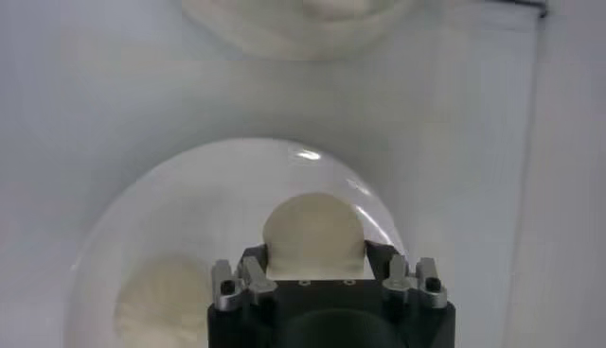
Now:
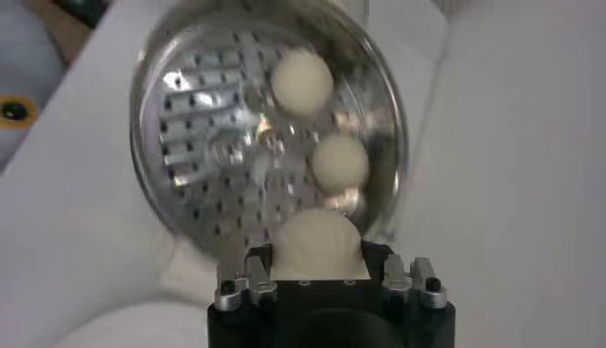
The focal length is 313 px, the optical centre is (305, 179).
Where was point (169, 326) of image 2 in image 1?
[253, 179]
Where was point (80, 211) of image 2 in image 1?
[82, 37]
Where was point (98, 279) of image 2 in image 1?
[139, 130]
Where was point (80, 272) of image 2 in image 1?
[112, 124]
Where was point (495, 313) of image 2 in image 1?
out of view
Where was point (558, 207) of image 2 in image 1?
out of view
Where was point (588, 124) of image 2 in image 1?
out of view
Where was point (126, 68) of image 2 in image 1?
out of view
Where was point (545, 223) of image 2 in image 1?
out of view
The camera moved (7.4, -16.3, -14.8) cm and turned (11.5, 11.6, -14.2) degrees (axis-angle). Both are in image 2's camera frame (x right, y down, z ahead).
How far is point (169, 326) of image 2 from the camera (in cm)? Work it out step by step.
In image 1: (253, 179)
Lens distortion: small
Corrected for the turn = (253, 179) rotated by (-11.5, -11.6, 14.2) degrees = (177, 222)
Parallax in y = 222 − 326 = -104 px
Pixels from centre = 222 − 179 = 43 px
Depth = (focal length × move down − pixels from centre × move ahead) ÷ parallax = (313 × (-16.3) − 43 × (-14.8)) ÷ (-104) = (-5101.9 − (-636.4)) ÷ (-104) = -4465.5 ÷ (-104) = 42.9 cm
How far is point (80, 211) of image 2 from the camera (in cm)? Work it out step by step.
In image 1: (82, 37)
Lens distortion: small
Corrected for the turn = (82, 37) rotated by (-11.5, -11.6, 14.2) degrees = (38, 30)
Parallax in y = 30 − 211 = -181 px
Pixels from centre = 30 − 179 = -149 px
Depth = (focal length × move down − pixels from centre × move ahead) ÷ parallax = (313 × (-16.3) − (-149) × (-14.8)) ÷ (-181) = (-5101.9 − 2205.2) ÷ (-181) = -7307.1 ÷ (-181) = 40.4 cm
